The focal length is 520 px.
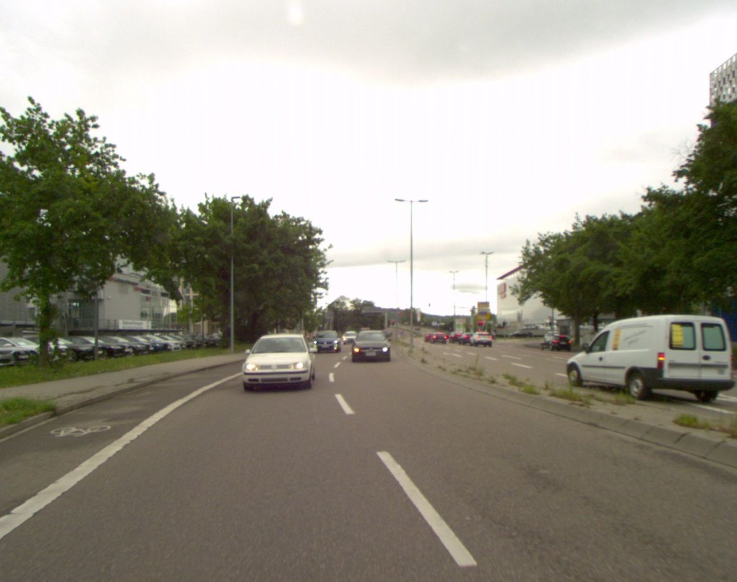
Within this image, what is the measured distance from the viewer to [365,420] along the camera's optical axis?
29.8 ft

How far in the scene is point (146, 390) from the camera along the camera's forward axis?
47.8 ft

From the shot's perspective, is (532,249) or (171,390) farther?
(532,249)

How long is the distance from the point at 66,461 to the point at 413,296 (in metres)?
30.3

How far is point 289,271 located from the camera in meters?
36.8

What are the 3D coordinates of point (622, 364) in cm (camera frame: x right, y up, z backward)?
(545, -162, -1138)

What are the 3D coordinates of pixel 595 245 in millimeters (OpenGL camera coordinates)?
(20348, 3982, -48535)

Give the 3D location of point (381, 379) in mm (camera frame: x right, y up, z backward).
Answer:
(358, -2786, -16084)

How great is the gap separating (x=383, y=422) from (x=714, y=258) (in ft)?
83.1

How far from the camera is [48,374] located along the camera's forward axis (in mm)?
15920

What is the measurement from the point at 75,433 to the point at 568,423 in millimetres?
8201

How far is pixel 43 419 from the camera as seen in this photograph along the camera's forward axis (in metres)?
9.29

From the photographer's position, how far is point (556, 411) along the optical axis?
8811 millimetres

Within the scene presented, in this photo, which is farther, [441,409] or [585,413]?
[441,409]

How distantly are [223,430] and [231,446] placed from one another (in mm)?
1367

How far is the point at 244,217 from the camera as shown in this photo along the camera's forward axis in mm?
34782

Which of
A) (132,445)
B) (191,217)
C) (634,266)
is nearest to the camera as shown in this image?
(132,445)

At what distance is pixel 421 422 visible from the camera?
345 inches

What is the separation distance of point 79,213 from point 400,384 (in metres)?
10.8

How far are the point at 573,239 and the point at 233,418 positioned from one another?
4987 cm

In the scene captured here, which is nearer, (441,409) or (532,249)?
(441,409)

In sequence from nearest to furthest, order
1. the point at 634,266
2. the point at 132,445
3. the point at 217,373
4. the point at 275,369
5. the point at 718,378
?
the point at 132,445 < the point at 718,378 < the point at 275,369 < the point at 217,373 < the point at 634,266

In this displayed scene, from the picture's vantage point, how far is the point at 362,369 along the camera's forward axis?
20543mm
